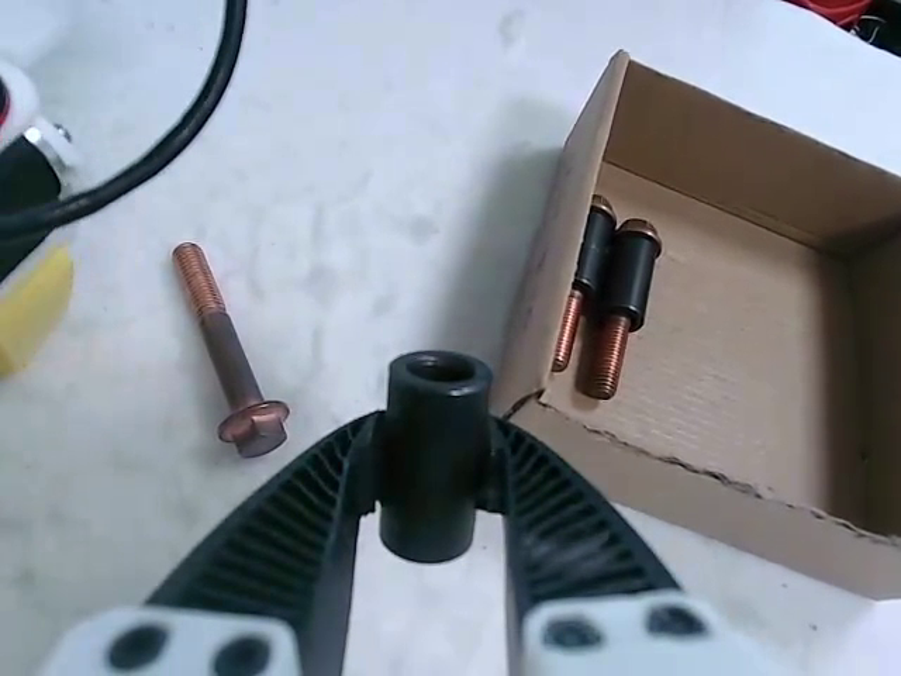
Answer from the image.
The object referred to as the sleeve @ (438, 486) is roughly 0.041 m long.
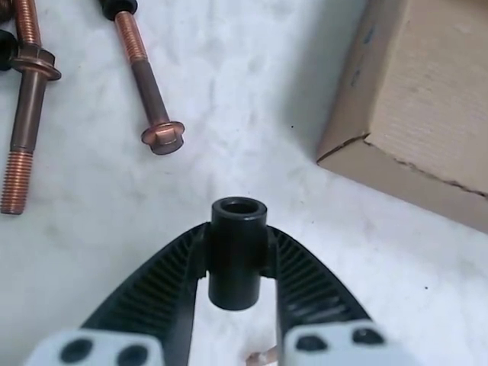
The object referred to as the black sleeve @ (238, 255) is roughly 0.042 m long.
